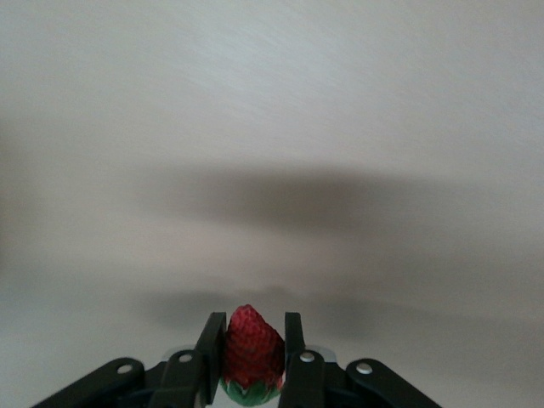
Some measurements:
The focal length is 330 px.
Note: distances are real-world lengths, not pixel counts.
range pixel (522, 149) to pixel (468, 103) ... 3.8 cm.
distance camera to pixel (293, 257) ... 19.0 cm.
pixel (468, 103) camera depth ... 16.5 cm.
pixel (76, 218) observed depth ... 19.1 cm.
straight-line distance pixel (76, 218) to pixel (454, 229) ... 21.6 cm.
